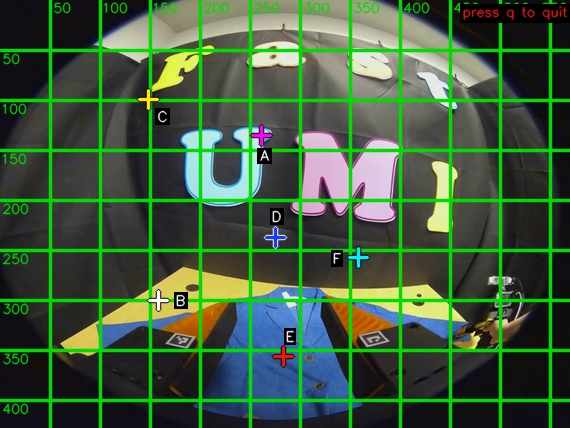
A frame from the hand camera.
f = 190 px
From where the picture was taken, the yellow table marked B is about 443 mm away.
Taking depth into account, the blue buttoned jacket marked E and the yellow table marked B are 430 mm apart.
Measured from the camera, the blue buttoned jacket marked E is 291 mm away.
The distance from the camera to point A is 559 mm.
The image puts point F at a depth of 633 mm.
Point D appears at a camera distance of 653 mm.
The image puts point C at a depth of 549 mm.
